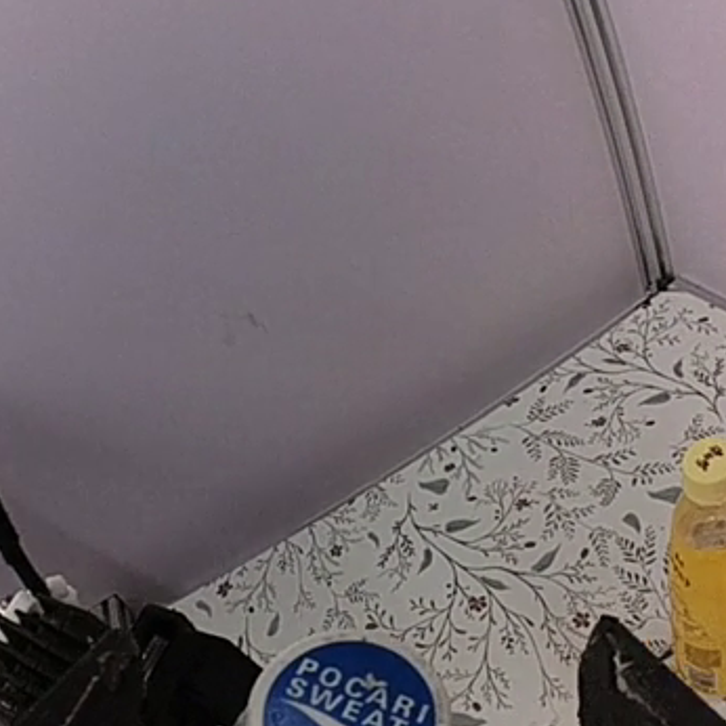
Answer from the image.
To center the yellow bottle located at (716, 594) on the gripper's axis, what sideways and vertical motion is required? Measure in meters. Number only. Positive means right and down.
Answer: [+0.195, +0.196]
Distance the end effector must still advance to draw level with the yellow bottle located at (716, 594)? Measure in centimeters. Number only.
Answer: 16.5
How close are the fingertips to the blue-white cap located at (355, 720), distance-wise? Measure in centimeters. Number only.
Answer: 0.9
